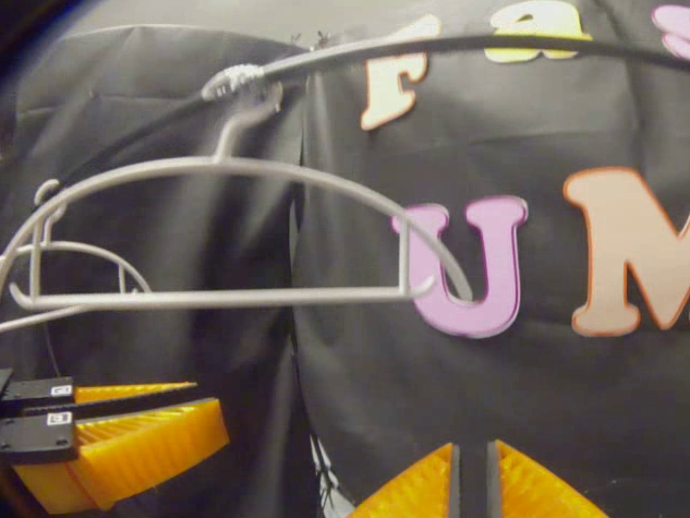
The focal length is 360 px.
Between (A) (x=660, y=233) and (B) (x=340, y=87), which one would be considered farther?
(B) (x=340, y=87)

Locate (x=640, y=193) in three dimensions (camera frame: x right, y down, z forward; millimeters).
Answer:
(413, -131, 362)

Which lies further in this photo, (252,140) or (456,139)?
(252,140)

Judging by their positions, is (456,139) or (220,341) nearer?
(456,139)

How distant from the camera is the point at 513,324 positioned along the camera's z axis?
535 millimetres

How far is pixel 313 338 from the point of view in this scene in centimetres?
84.2

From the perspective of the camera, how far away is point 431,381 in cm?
64.7

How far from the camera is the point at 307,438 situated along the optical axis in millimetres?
846

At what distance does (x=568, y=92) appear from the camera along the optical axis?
45.6 cm

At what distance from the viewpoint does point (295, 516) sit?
0.779 m

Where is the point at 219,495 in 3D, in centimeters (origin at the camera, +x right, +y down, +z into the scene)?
(-43.9, 69.3, 72.1)

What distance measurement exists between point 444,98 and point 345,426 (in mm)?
885

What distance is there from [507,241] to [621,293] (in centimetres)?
22.0

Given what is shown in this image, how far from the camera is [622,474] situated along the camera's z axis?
34.3cm

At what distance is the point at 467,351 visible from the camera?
0.596 metres

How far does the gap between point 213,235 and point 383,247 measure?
1.315 feet

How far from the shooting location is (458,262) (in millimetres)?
614

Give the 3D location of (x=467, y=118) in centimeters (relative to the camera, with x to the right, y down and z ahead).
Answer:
(21.2, -32.2, 60.3)

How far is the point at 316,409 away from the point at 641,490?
784mm

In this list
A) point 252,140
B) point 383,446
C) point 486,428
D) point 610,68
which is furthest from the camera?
point 252,140

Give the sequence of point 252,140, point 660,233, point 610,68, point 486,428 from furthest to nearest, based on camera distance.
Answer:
point 252,140
point 486,428
point 610,68
point 660,233

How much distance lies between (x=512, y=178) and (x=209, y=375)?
0.785 meters

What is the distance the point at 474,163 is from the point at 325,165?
0.427 meters
